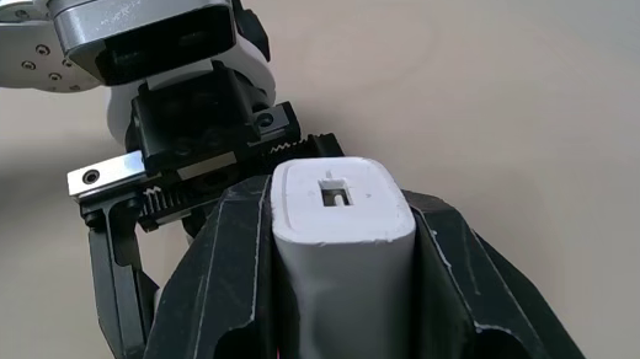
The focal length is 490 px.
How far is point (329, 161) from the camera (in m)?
0.092
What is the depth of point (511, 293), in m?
0.063
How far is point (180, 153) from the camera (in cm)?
15.0
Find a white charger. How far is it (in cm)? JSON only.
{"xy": [341, 215], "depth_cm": 7.4}
